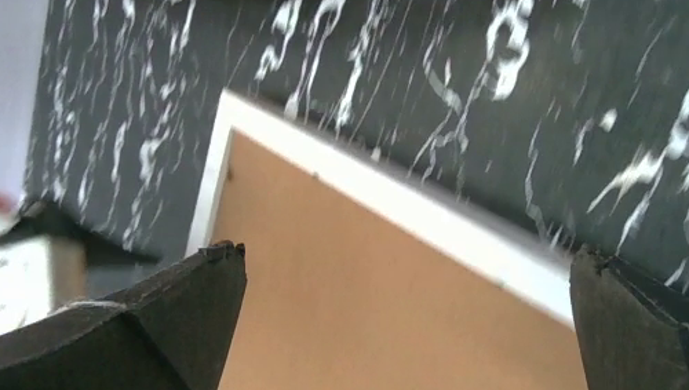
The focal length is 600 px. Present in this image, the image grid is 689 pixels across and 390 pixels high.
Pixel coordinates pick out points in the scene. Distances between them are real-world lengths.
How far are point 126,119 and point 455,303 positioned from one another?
381 millimetres

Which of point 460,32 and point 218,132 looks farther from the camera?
point 218,132

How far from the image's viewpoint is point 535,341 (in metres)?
0.25

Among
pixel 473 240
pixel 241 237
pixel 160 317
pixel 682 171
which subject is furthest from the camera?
pixel 241 237

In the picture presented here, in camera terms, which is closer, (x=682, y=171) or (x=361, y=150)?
(x=682, y=171)

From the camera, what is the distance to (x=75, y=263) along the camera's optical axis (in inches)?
12.49

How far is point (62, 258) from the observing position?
311 mm

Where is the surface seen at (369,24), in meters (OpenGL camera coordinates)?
(0.015, 0.098, -0.344)

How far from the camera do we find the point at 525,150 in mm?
272

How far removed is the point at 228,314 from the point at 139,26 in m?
0.45

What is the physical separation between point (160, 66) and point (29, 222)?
0.759 ft

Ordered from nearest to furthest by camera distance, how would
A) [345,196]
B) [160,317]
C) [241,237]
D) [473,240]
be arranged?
[160,317]
[473,240]
[345,196]
[241,237]

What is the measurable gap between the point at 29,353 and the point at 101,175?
0.54m

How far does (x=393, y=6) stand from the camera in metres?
0.33

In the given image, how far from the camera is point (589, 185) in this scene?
250mm

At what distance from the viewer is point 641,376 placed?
0.09 metres

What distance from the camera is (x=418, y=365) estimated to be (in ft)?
0.99

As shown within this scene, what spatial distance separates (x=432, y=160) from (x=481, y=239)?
6.3cm

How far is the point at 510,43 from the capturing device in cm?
27.7

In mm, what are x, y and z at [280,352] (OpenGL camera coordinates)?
(-38, -97, -381)

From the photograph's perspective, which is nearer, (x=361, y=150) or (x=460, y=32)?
(x=460, y=32)

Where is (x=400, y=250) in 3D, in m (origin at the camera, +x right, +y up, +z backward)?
(0.029, -0.028, -0.307)

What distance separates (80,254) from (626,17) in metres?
0.28
